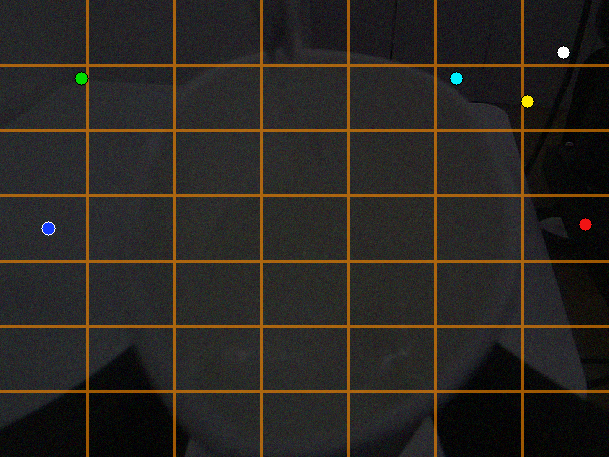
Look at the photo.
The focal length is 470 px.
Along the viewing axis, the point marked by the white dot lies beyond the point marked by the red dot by 5 feet.
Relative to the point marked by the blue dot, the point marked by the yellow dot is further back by 6 feet.
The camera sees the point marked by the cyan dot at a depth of 7 feet.
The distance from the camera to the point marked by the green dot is 2 feet.
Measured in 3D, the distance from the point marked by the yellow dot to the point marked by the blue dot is 7 feet.
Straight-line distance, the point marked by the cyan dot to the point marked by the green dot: 6 feet.
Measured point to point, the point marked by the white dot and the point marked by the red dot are 7 feet apart.
